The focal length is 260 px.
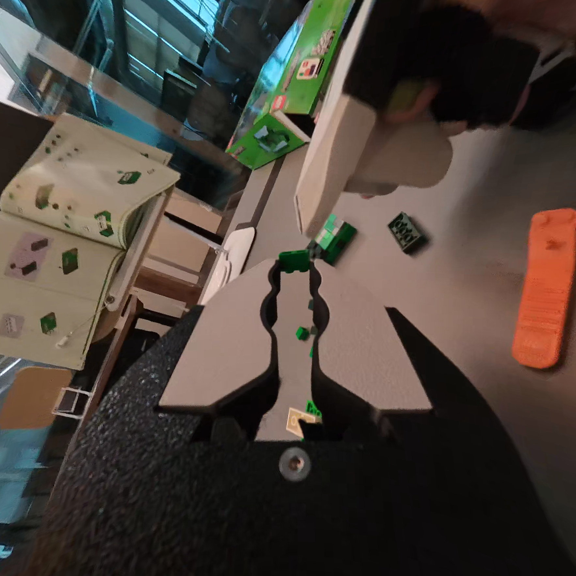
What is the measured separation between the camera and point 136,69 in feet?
15.303

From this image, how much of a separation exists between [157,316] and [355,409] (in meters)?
2.086

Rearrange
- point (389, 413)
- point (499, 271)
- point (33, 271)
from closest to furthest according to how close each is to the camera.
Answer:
point (389, 413) → point (499, 271) → point (33, 271)

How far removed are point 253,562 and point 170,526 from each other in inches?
0.56

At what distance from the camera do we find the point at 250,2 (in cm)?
277.9

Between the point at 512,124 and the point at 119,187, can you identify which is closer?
the point at 512,124

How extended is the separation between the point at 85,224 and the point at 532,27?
0.483 m

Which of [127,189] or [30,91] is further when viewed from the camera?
[30,91]

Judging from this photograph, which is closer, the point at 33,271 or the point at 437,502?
the point at 437,502

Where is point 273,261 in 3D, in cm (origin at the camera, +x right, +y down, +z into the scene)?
(-0.7, -1.3, 12.3)

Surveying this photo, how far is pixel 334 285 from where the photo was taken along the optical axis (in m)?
0.106

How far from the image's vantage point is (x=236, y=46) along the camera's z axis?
295.1 centimetres

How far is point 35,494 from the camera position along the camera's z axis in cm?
354.2

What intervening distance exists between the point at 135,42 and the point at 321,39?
20.919 feet

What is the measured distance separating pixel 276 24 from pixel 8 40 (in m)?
2.598

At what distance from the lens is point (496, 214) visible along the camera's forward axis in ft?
0.489

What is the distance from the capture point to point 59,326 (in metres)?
0.387

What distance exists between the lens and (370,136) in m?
0.103

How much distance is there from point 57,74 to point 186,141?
1.448 m

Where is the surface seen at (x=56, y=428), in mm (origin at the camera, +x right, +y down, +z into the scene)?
(-3046, 1834, 3580)

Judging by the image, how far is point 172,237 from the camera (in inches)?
142.19

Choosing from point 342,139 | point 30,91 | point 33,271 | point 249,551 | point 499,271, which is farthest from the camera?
point 30,91

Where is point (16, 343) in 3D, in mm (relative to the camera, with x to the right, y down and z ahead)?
(-380, 77, 379)
